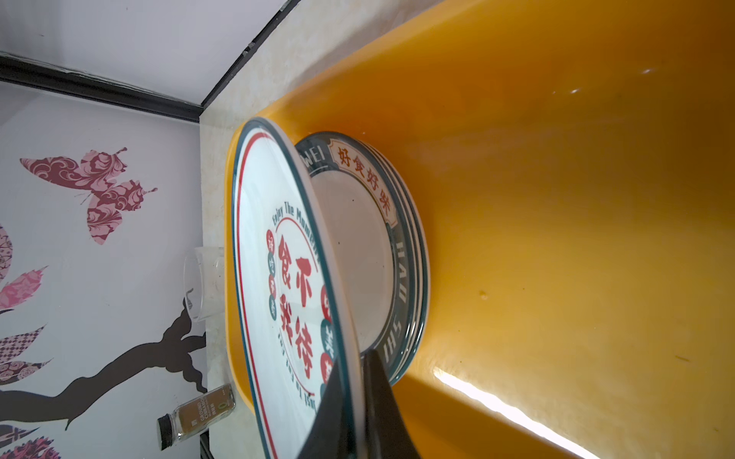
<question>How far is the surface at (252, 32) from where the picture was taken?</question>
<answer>Around 0.402 meters.</answer>
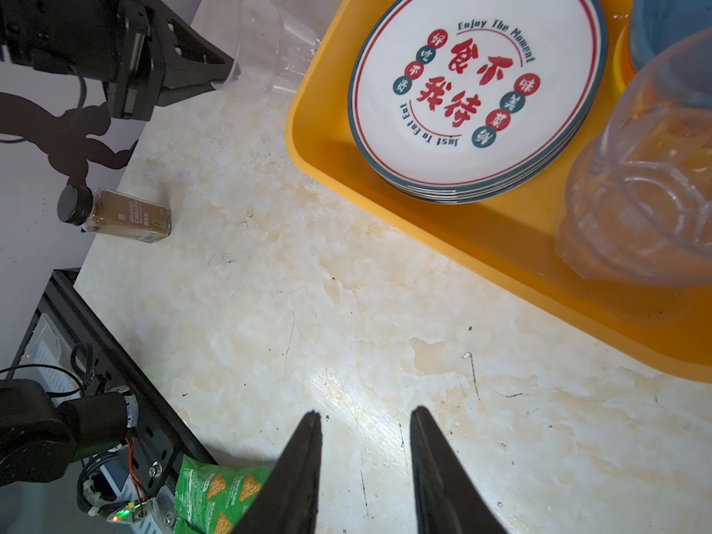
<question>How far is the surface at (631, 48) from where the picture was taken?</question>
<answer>Around 0.153 meters.</answer>
